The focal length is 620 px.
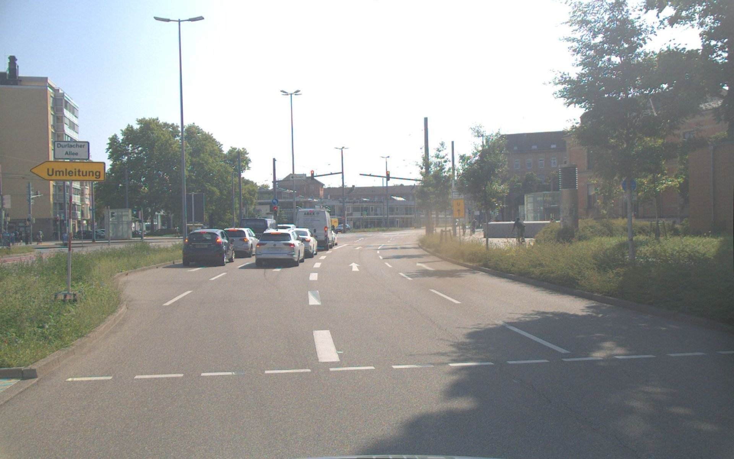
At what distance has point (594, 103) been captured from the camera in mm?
13812

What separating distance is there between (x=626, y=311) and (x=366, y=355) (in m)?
6.13

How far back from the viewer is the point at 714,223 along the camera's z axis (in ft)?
106

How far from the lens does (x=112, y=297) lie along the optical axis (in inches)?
429

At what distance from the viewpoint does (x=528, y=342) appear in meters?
8.31

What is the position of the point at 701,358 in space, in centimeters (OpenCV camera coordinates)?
(390, 150, 732)

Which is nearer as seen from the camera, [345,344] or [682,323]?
[345,344]

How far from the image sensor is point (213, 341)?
842 centimetres

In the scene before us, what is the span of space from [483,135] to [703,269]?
49.6ft

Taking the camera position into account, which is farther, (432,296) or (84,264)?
(84,264)

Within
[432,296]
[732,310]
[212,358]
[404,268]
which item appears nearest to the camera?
[212,358]

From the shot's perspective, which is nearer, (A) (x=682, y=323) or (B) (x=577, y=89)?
(A) (x=682, y=323)

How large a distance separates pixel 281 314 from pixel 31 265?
9.30 meters

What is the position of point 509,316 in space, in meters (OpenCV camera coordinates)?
(2.39, 1.50, 10.79)

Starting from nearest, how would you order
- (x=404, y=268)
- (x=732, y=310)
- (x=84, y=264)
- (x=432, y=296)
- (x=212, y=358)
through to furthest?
1. (x=212, y=358)
2. (x=732, y=310)
3. (x=432, y=296)
4. (x=84, y=264)
5. (x=404, y=268)

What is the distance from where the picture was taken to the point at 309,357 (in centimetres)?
738

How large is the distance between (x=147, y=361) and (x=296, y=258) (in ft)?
56.7

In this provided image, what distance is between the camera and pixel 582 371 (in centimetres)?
668

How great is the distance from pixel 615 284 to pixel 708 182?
23988mm

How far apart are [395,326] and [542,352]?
268 cm

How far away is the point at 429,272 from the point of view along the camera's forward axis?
2137cm

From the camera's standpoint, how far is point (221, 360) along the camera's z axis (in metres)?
7.14

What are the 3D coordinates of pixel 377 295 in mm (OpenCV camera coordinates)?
(92, 1534, 14369)
